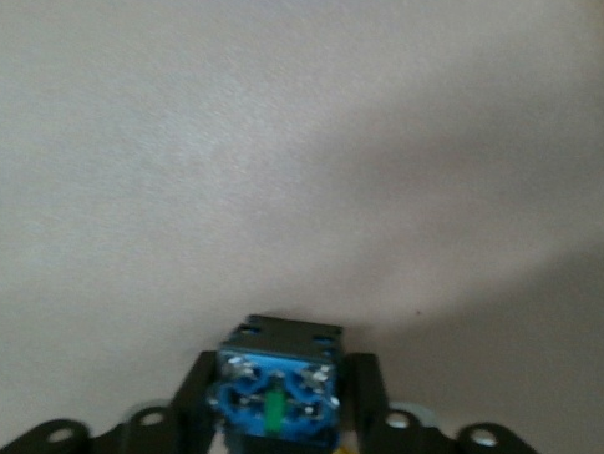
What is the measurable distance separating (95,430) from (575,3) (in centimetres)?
21.3

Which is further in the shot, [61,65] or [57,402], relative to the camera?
[57,402]

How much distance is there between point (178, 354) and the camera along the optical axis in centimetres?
17.2

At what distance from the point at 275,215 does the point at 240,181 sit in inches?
0.61

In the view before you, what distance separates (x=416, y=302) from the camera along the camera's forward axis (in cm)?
15.1

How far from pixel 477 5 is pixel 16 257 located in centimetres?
17.6

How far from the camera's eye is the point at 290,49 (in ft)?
0.48

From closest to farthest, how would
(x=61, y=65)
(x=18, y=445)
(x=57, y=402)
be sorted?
(x=18, y=445)
(x=61, y=65)
(x=57, y=402)

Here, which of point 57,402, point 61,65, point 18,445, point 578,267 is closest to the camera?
point 18,445

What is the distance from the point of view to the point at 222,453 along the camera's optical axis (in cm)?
17.6

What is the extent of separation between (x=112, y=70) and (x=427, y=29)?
101mm

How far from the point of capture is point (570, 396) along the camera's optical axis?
147 millimetres

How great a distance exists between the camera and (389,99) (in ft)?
0.47

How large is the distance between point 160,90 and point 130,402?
11.1 centimetres

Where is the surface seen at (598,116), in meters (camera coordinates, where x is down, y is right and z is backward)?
(-0.031, 0.084, -0.130)

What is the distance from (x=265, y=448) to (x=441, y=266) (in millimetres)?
73

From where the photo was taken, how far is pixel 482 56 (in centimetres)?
13.4

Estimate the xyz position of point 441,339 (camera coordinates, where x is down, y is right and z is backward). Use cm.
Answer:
(3.5, 4.4, -15.2)

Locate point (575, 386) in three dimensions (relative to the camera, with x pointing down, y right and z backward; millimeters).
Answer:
(49, 84, -146)

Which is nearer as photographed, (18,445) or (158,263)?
(18,445)

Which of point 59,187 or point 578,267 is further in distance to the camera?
point 59,187

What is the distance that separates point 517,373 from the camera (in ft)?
0.49

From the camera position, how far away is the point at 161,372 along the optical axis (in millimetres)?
174
